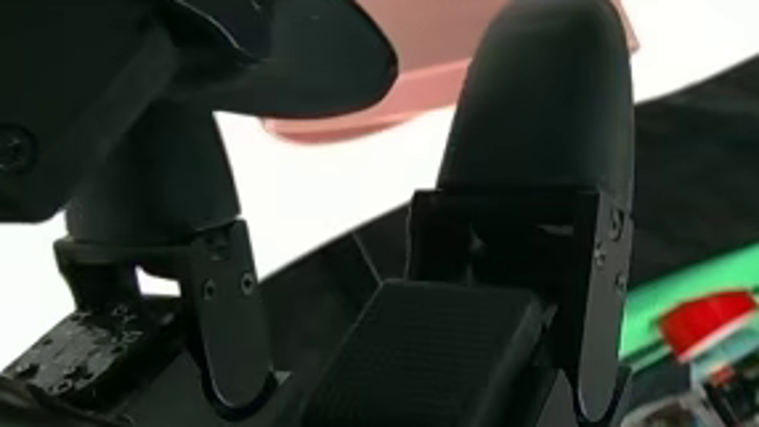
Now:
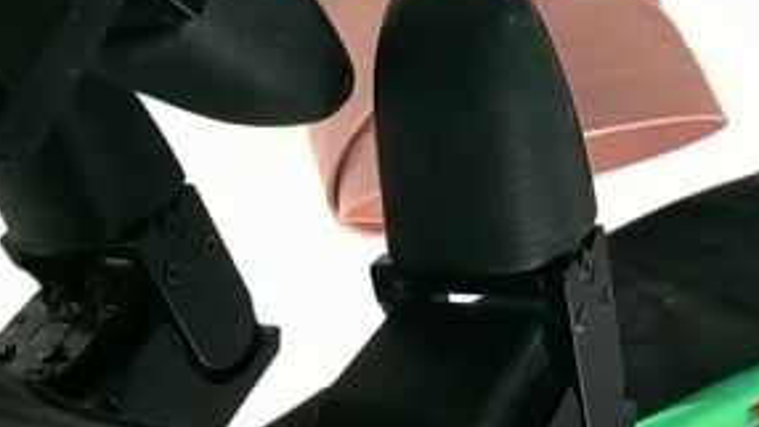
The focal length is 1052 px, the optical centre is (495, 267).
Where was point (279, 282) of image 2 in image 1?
hidden
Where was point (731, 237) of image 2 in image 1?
[639, 154]
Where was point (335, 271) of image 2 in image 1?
[255, 178]
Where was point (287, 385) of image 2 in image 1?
hidden
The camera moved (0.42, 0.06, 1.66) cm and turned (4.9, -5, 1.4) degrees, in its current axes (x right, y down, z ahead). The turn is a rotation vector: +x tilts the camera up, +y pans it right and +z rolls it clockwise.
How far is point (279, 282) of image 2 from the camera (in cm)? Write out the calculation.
Match in image 1: hidden, so can't triangulate
Depth by eye ~ 45.4 cm
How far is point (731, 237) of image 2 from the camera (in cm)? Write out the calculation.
Match in image 1: (639, 154)
Lens distortion: small
Corrected for the turn = (639, 154) rotated by (-4.9, 5, -1.4) degrees = (731, 239)
Disparity in y = 239 - 237 = 2 px, too small to triangulate
Depth by eye ~ 90.6 cm
